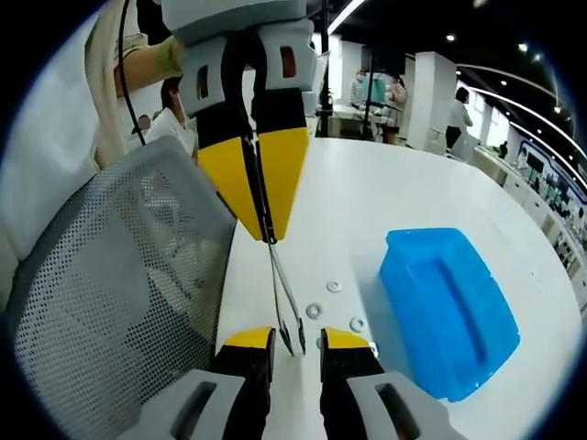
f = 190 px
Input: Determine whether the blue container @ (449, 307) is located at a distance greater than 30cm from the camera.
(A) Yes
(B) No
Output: (B)
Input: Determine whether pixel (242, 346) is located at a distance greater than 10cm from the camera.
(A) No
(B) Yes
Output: (A)
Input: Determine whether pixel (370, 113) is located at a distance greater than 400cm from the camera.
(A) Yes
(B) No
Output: (B)
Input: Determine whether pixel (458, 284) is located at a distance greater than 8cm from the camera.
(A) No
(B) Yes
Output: (B)
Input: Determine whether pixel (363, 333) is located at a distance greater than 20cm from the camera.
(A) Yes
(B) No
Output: (B)
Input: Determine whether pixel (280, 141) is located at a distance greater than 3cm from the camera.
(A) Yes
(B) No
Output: (A)
